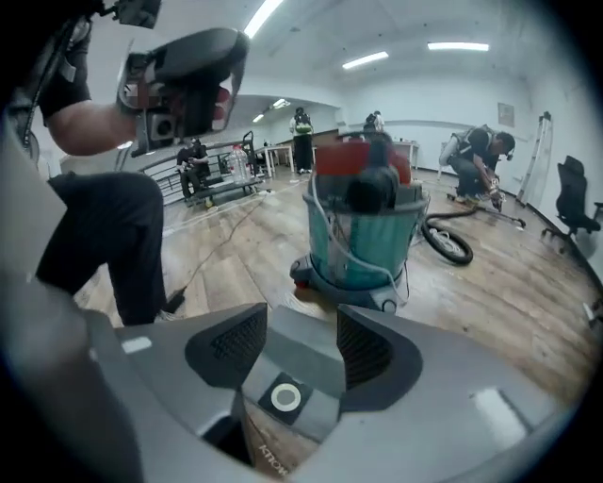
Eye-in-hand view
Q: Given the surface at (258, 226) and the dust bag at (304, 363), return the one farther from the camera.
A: the surface at (258, 226)
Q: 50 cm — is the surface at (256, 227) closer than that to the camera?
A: no
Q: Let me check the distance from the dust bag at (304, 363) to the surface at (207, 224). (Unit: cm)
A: 133.7 cm
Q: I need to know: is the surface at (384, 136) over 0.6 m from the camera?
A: no
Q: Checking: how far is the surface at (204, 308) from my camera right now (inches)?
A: 17.6 in
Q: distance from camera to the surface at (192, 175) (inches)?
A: 80.9 in
